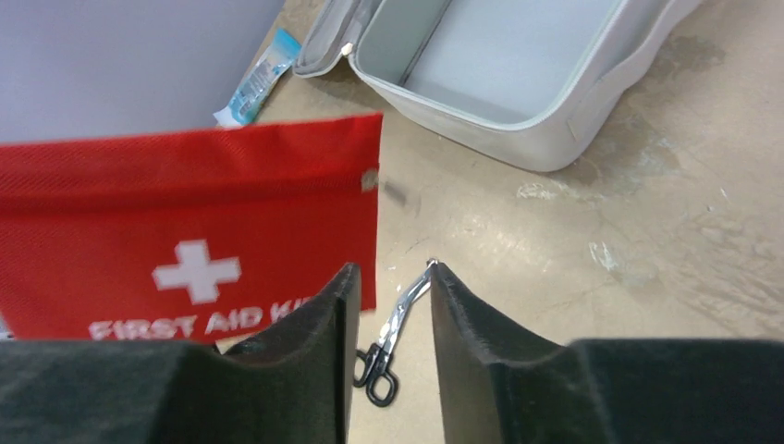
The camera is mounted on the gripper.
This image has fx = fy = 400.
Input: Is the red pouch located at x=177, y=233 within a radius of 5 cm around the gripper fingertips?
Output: No.
